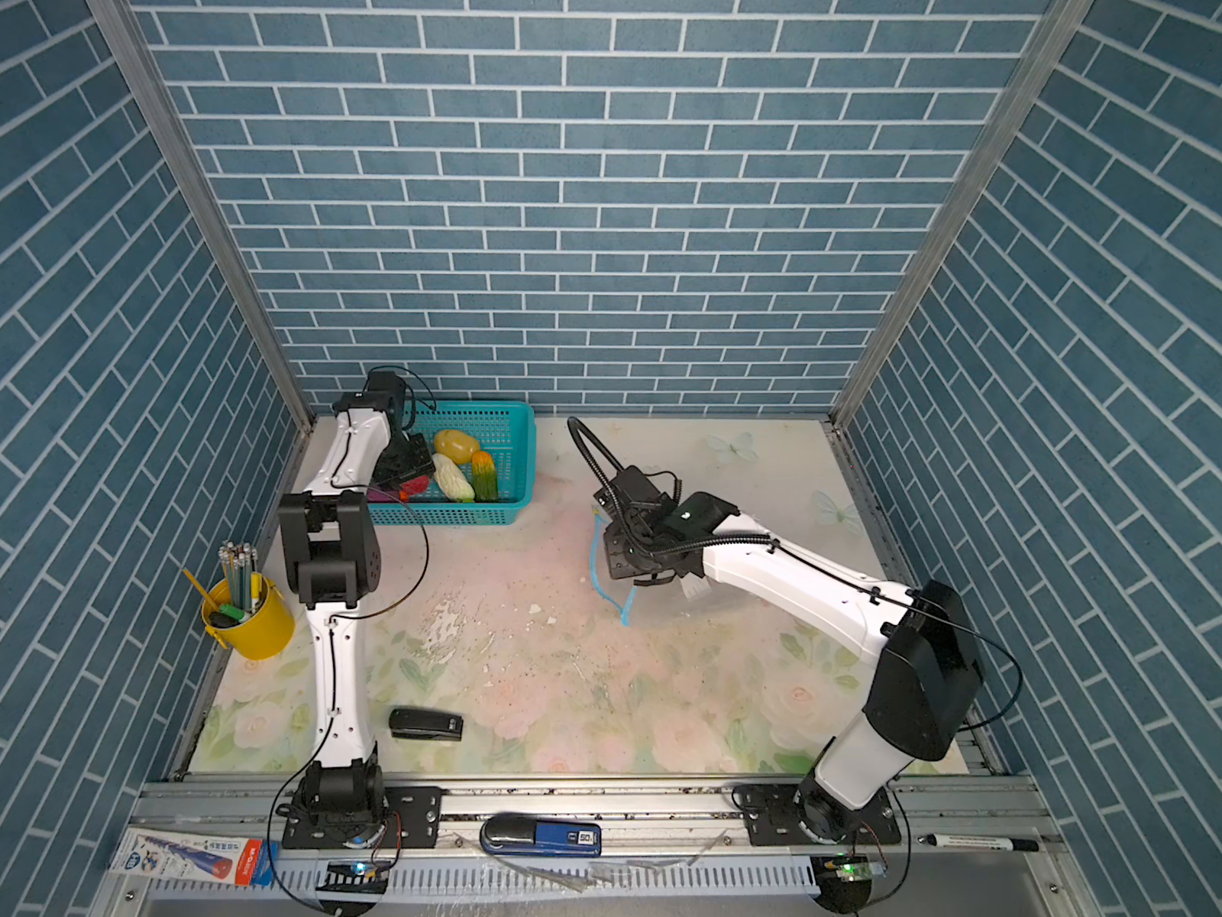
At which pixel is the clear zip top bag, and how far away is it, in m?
(638, 601), 0.811 m
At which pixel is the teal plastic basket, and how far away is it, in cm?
(507, 430), 114.4 cm
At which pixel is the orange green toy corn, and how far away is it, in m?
(483, 471), 1.080 m
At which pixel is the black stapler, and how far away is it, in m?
(406, 723), 0.799 m
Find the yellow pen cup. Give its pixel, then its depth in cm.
(268, 633), 82.3 cm
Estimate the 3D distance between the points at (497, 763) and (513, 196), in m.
0.858
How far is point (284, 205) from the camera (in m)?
0.907
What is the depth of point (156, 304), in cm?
80.5
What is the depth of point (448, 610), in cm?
94.6
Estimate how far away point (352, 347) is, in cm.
112.6
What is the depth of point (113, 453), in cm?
72.2
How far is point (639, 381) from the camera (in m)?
1.194
